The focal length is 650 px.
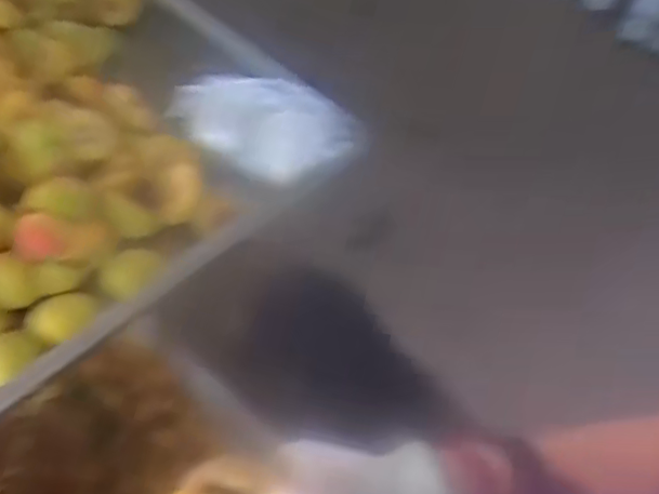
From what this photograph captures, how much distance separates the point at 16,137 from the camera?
2.186ft

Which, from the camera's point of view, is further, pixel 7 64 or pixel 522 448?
pixel 7 64

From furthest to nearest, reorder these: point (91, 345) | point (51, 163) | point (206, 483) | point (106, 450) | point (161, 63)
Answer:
point (161, 63)
point (106, 450)
point (51, 163)
point (91, 345)
point (206, 483)

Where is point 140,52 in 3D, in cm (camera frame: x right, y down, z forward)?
(-25.0, -25.5, 84.4)

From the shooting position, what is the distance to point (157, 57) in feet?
2.79

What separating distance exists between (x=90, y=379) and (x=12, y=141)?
309 millimetres

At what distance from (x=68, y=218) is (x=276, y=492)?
357 mm

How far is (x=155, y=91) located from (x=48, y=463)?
1.646 ft

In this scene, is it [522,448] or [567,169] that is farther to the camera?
[567,169]

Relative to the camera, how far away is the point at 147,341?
2.589 feet

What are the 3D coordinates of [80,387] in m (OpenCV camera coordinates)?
(-0.315, 0.178, 0.771)

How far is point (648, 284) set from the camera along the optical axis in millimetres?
1556

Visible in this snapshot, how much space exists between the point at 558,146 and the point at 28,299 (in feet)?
4.01

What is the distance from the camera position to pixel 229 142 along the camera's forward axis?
0.71 meters

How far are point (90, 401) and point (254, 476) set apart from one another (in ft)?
1.43

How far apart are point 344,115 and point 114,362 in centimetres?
41.5

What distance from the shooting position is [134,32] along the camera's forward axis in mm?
846

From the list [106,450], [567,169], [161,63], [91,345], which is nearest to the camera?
[91,345]

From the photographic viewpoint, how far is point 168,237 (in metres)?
0.69

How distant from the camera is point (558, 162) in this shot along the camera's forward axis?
1502 mm

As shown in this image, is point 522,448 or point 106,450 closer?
point 522,448

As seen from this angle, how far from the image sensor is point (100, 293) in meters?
0.62

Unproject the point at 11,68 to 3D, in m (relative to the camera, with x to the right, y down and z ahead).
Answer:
(-0.355, -0.201, 0.694)
